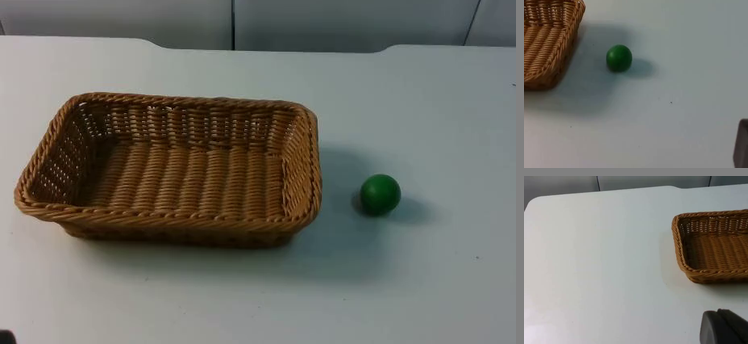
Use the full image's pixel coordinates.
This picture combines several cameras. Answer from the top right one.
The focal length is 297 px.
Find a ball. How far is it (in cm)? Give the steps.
Pixel: (619, 58)
Edge pixels: (619, 44), (619, 72)
Size in the image = 72 - 44 = 28 px
Actual size ~ 4.7 cm
Depth = focal length * actual size / size in the image = 297 * 4.7 / 28 = 49.9 cm
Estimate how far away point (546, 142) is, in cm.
43.2
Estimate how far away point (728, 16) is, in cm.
59.1
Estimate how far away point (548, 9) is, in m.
0.56
